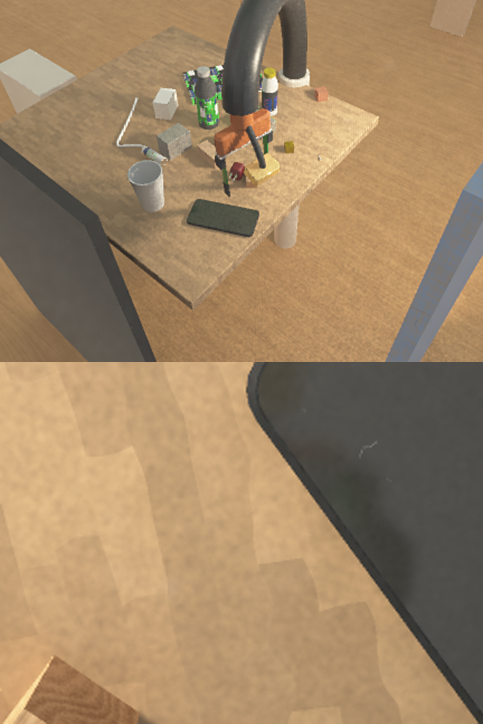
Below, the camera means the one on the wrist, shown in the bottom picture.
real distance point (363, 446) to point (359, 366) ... 0.015 m
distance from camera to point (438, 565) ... 0.129 m
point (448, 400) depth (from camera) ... 0.119 m
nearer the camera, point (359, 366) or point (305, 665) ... point (359, 366)
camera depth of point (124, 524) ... 0.132 m
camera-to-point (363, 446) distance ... 0.121 m
